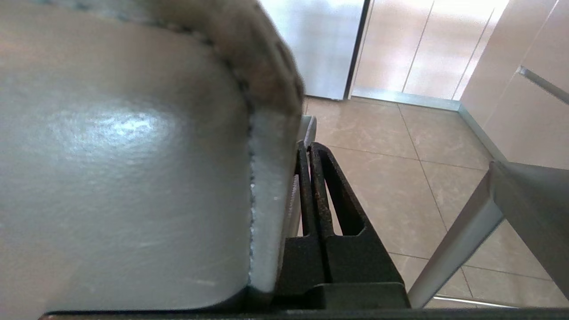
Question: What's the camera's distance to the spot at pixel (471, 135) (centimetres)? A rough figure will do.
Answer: Its depth is about 160 cm.

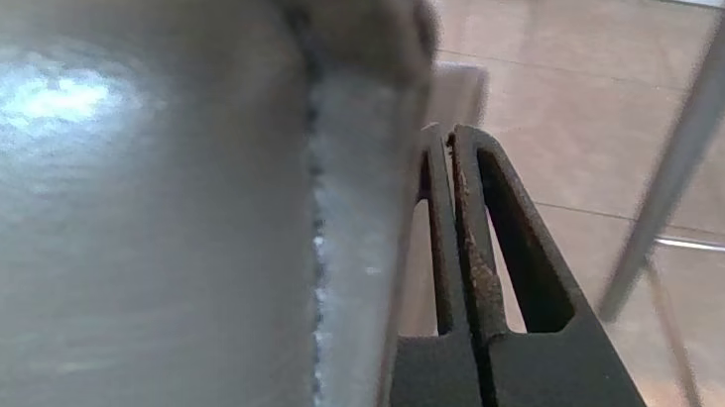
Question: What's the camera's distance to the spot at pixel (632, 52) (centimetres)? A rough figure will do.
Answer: Its depth is about 172 cm.

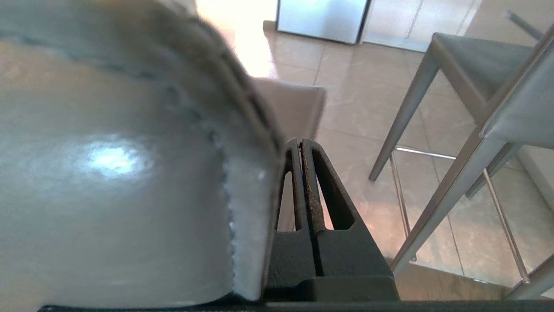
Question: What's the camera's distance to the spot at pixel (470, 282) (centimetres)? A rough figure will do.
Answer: Its depth is about 83 cm.

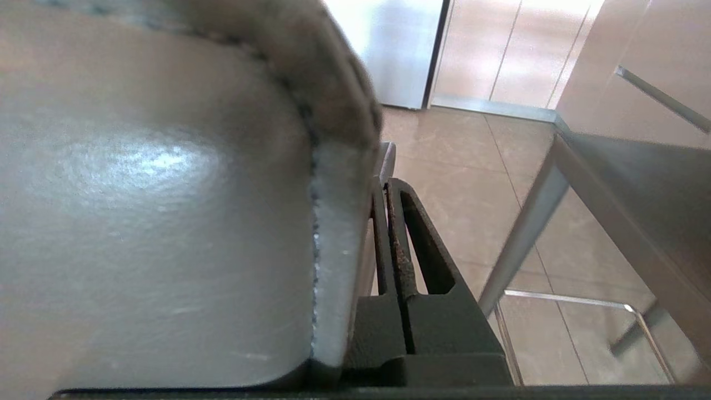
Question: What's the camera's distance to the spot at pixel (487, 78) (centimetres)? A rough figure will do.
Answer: Its depth is about 189 cm.

